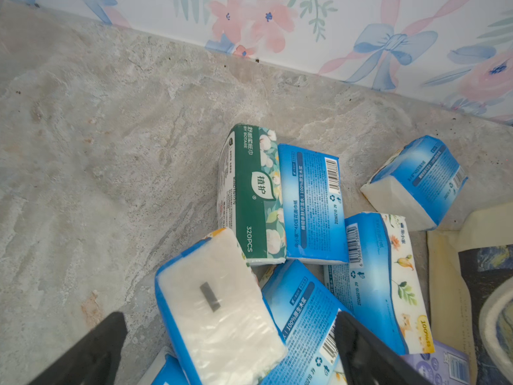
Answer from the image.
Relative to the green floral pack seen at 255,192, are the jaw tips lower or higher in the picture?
Lower.

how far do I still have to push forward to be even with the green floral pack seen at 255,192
About 14 cm.

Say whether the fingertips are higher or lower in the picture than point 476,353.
Higher.

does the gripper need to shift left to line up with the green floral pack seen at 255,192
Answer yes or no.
No.

